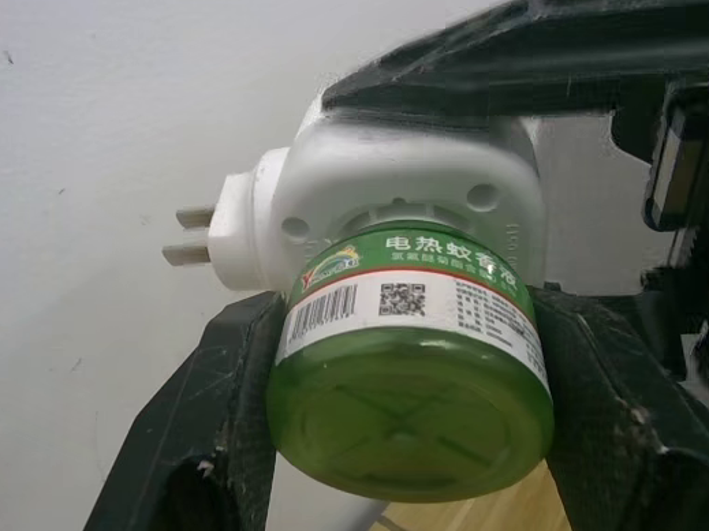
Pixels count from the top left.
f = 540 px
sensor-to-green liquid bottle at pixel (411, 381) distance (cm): 6.8
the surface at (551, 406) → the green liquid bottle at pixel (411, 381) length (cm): 2.1
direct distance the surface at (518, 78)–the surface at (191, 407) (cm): 6.9
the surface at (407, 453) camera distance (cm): 7.7
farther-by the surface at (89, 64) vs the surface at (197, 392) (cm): 14.0
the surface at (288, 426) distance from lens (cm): 7.5
